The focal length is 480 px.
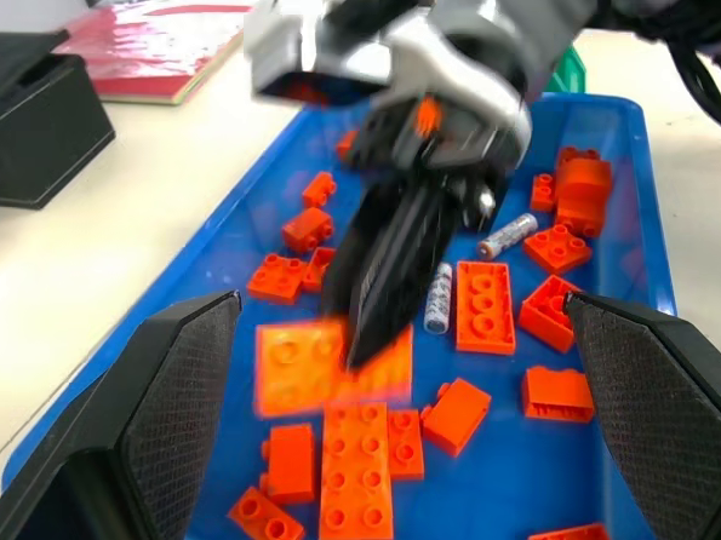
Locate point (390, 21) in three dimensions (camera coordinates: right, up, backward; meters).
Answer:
(0.009, 0.072, -0.136)

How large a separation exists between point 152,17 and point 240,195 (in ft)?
1.869

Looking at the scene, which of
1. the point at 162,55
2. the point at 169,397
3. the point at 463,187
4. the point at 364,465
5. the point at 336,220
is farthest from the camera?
the point at 162,55

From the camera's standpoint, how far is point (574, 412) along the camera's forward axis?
0.735 ft

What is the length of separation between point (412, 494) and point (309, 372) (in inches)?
3.45

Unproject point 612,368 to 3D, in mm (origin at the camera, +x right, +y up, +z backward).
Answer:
(45, -18, -84)

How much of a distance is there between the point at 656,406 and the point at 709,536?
17 millimetres

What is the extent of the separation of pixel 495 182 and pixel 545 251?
0.139 meters

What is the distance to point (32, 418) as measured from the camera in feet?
0.843

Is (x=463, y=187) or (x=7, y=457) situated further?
(x=7, y=457)

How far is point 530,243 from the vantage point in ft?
0.990

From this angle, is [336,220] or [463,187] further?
[336,220]

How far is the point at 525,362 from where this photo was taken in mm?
250

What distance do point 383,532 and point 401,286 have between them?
0.331 feet

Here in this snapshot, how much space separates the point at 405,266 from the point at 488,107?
6.4cm

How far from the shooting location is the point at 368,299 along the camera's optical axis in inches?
6.40

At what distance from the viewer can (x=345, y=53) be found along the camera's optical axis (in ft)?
0.470

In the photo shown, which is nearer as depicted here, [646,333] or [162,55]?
[646,333]

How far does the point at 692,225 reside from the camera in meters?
0.324

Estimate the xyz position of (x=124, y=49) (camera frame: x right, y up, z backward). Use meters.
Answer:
(-0.300, 0.281, -0.599)

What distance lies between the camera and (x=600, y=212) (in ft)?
1.006

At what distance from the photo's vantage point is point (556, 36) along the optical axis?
0.193 metres

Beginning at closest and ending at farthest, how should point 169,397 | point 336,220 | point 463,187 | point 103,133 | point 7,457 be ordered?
point 169,397 → point 463,187 → point 7,457 → point 336,220 → point 103,133
